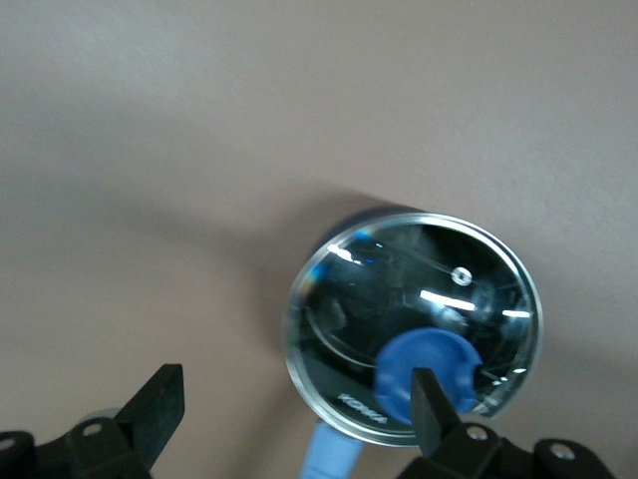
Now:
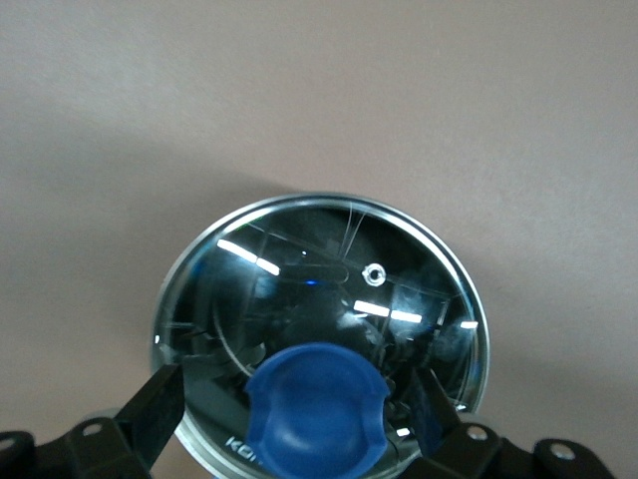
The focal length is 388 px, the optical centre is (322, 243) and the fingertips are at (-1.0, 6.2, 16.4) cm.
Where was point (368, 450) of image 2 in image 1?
[460, 401]
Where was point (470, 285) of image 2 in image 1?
[529, 284]
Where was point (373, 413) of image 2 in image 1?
[464, 377]
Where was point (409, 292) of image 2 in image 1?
[485, 289]
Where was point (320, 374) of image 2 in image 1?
[430, 350]
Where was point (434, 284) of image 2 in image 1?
[503, 284]
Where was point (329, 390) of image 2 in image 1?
[435, 361]
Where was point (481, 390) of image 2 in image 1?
[534, 361]
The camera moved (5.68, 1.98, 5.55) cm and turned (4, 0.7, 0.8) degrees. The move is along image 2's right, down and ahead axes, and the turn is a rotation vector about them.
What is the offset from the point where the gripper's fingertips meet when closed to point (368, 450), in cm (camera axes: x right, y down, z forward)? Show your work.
Same point in image 1: (460, 401)
Lens distortion: small
Without the rotation = (460, 401) rotated by (-4, -0.7, -0.8) degrees = (461, 431)
Parallax in x = 461 - 368 = 93 px
Pixels from centre = 461 - 322 = 139 px
Depth = (focal length * move right - pixels from centre * move ahead) / parallax = (388 * 5.68 - 139 * 5.55) / 93 = (2203.84 - 771.45) / 93 = 1432.39 / 93 = 15.4 cm
Right of the camera = (x - centre x) * depth / focal length = (368 - 322) * 15.4 / 388 = 1.8 cm
Down from the camera = (y - centre y) * depth / focal length = (450 - 243) * 15.4 / 388 = 8.2 cm
Offset = (right, down, depth) - fingertips = (1.8, 8.2, 15.4) - (-1.0, 6.2, 16.4) = (2.8, 2.0, -1.0) cm
Between the fingers? no
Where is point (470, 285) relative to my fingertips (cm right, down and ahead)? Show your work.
Same point in image 1: (529, 284)
Lens distortion: small
Without the rotation = (529, 284) rotated by (-4, -0.7, -0.8) degrees = (526, 308)
Parallax in x = 526 - 470 = 56 px
Pixels from centre = 526 - 322 = 204 px
Depth = (focal length * move right - pixels from centre * move ahead) / parallax = (388 * 5.68 - 204 * 5.55) / 56 = (2203.84 - 1132.2) / 56 = 1071.64 / 56 = 19.1 cm
Right of the camera = (x - centre x) * depth / focal length = (470 - 322) * 19.1 / 388 = 7.3 cm
Down from the camera = (y - centre y) * depth / focal length = (285 - 243) * 19.1 / 388 = 2.1 cm
Offset = (right, down, depth) - fingertips = (7.3, 2.1, 19.1) - (-1.0, 6.2, 16.4) = (8.3, -4.1, 2.7) cm
Between the fingers? no
